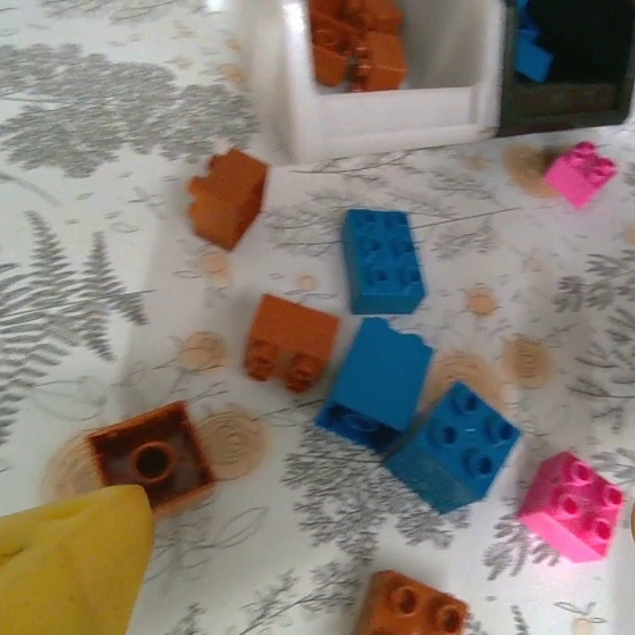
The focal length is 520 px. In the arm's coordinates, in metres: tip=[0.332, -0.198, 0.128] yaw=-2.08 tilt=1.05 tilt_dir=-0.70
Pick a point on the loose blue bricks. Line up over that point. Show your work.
Loose blue bricks: pixel (379, 258)
Going straight down, the gripper lands at: (295, 575)
Error right in the picture ≈ 0.023 m
Error up in the picture ≈ 0.129 m
Picture right, in the arm's axes = (cos(yaw), sin(yaw)) = (cos(-2.08), sin(-2.08)) = (-0.487, -0.873)
Picture up, in the arm's axes = (-sin(yaw), cos(yaw)) = (0.873, -0.487)
Move = error right · picture right + error up · picture up = 0.023 · (-0.487, -0.873) + 0.129 · (0.873, -0.487) = (0.101, -0.083) m
Target = tip + move = (0.332, -0.198) + (0.101, -0.083) = (0.433, -0.281) m
Length of the move = √(0.101² + (-0.083)²) = 0.131 m
Lined up to begin with (within 0.02 m)? 0.131 ≥ 0.02, so no
